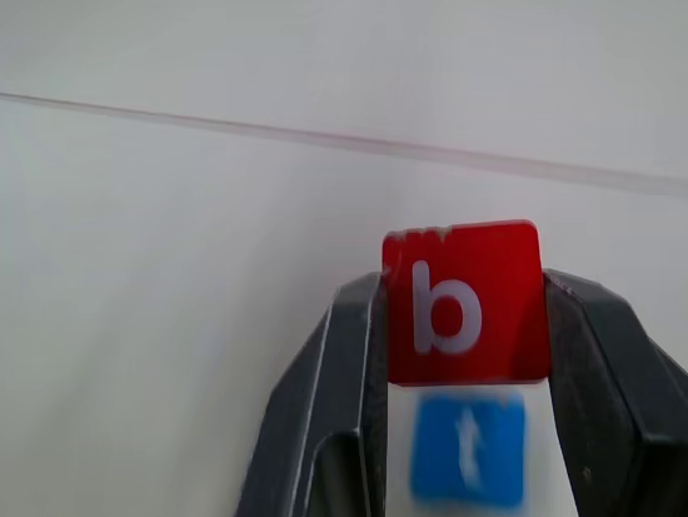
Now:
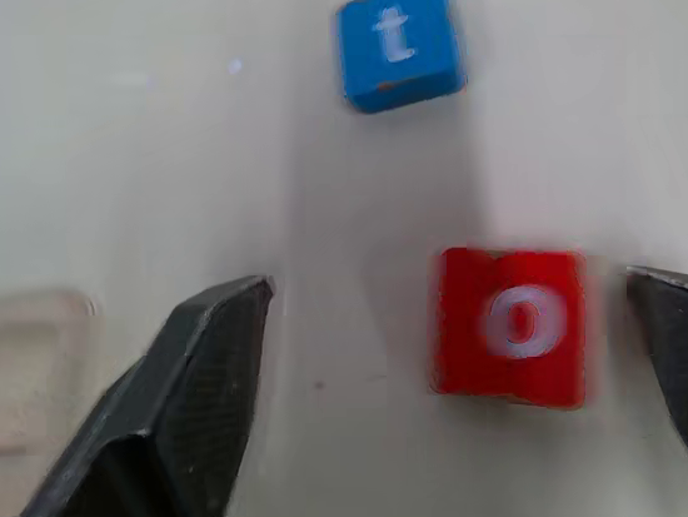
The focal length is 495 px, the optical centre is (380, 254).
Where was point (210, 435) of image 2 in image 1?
on the gripper
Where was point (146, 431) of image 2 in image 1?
on the gripper
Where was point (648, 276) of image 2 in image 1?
on the gripper
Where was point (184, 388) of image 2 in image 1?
on the gripper
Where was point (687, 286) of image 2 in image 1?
on the gripper
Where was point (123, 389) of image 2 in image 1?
on the gripper
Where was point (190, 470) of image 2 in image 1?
on the gripper
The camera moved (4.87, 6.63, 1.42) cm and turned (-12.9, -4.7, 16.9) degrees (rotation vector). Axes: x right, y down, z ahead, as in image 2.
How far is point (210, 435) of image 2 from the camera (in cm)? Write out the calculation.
Match in image 1: it moves with the camera, so can't triangulate
Depth by eye ≈ 7.0 cm
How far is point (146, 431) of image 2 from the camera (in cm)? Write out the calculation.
Match in image 1: it moves with the camera, so can't triangulate
Depth by eye ≈ 5.8 cm
